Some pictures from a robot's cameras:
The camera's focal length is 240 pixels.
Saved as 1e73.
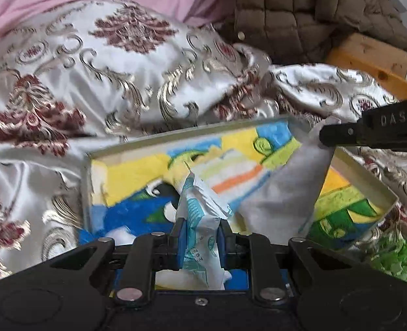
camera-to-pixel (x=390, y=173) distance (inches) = 11.6
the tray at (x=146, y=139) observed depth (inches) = 13.1
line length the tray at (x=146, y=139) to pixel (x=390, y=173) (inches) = 14.7
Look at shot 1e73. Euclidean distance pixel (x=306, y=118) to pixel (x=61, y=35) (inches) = 19.2
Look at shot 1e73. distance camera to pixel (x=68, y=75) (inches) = 12.1
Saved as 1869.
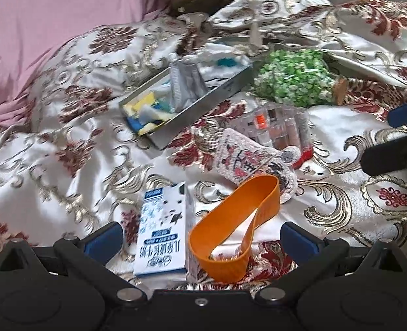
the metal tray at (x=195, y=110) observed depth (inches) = 16.5
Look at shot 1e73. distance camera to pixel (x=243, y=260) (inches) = 3.7
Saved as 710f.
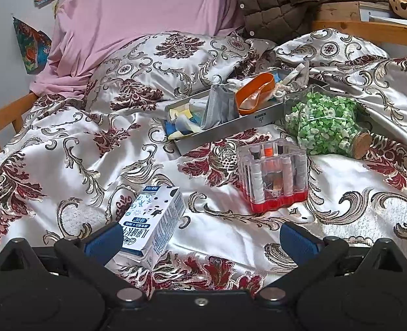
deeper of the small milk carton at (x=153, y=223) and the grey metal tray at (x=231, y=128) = grey metal tray
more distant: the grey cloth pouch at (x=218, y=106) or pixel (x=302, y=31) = pixel (x=302, y=31)
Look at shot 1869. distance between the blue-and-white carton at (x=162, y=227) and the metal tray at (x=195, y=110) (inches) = 9.5
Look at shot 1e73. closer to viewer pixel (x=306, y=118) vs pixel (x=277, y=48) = pixel (x=306, y=118)
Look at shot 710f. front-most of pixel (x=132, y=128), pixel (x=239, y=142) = pixel (x=239, y=142)
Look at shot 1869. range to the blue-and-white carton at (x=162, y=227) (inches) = 9.4
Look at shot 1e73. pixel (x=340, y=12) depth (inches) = 17.3
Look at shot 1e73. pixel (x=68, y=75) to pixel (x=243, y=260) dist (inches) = 13.8
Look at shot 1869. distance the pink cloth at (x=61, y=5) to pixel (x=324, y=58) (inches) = 42.8
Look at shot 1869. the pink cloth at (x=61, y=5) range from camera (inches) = 31.0
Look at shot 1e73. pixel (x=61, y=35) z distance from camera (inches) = 13.6
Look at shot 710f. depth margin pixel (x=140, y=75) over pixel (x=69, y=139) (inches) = 11.8
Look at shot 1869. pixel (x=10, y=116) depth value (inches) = 25.9
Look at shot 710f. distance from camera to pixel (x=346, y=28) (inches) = 23.7
